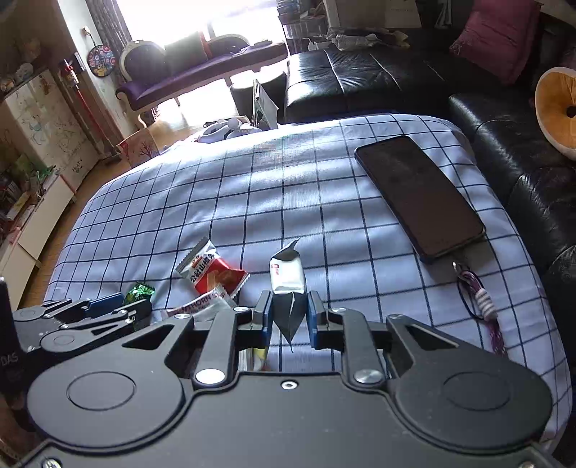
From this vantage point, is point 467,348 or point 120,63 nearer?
point 467,348

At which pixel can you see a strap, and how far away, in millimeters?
(487, 306), 165 millimeters

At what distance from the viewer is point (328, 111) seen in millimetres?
1020

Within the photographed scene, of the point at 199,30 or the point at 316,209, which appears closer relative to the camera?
the point at 316,209

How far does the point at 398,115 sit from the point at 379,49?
1.374 metres

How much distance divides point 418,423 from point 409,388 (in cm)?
1.1

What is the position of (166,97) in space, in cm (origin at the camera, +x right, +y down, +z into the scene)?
(-116.2, -129.2, 207.7)

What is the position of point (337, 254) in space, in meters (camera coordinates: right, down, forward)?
(0.042, 0.017, 0.241)

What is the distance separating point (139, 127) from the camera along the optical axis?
2252mm

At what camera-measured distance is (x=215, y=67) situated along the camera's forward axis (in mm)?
1986

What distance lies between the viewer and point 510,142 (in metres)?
0.601

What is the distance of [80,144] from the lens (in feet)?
6.391

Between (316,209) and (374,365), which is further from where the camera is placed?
(316,209)

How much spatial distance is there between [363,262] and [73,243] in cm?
44.6

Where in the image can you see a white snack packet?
(288, 277)

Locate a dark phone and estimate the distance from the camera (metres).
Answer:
(419,196), 0.243 metres

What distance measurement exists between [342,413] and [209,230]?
0.268 meters

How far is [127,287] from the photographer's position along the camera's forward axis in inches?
10.61

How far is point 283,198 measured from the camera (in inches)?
11.56

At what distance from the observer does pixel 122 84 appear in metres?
1.995
